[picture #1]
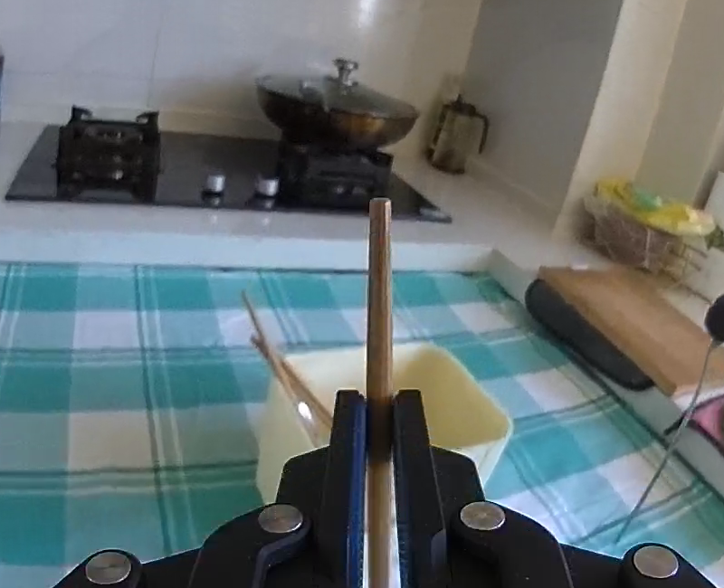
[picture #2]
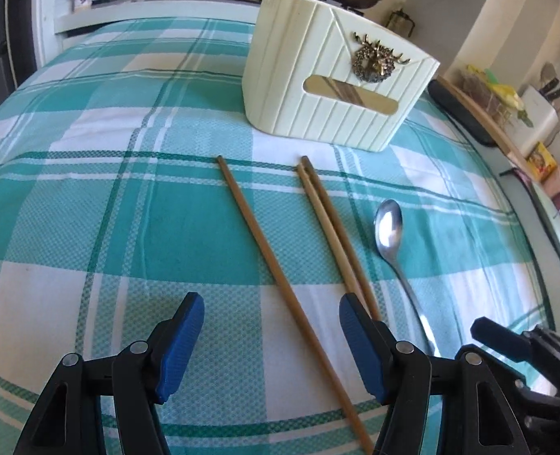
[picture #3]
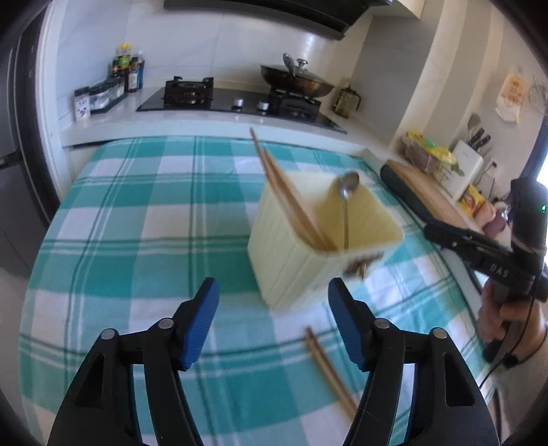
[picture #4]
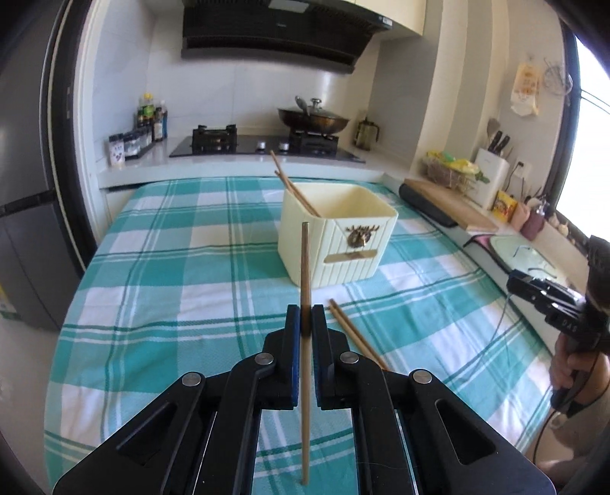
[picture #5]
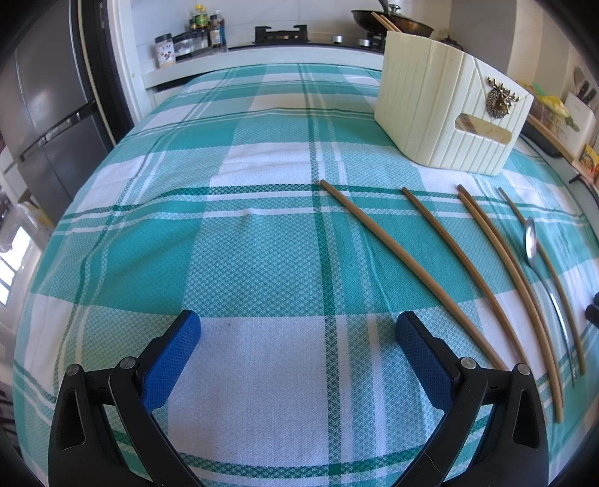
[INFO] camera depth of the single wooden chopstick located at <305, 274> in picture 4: 5.9 inches.
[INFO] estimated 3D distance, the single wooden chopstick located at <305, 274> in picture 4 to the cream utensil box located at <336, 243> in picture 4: 6.9 inches.
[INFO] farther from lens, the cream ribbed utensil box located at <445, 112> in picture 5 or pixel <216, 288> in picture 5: The cream ribbed utensil box located at <445, 112> in picture 5.
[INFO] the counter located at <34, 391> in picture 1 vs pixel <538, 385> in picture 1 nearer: The counter located at <34, 391> in picture 1.
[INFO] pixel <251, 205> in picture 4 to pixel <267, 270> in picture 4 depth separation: 7.0 inches.
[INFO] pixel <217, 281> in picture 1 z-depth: 28.6 inches.
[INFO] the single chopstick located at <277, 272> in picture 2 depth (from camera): 5.5 inches.
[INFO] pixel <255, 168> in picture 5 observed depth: 7.1 inches.
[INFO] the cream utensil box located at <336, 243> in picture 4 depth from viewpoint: 12.5 inches.
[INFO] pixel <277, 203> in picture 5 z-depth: 6.2 inches.
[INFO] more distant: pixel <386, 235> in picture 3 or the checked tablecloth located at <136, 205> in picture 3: The checked tablecloth located at <136, 205> in picture 3.
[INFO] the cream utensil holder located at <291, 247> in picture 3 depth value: 7.2 inches.
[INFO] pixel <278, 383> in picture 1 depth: 15.5 inches.
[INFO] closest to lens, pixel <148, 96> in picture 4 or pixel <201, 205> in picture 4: Pixel <201, 205> in picture 4.
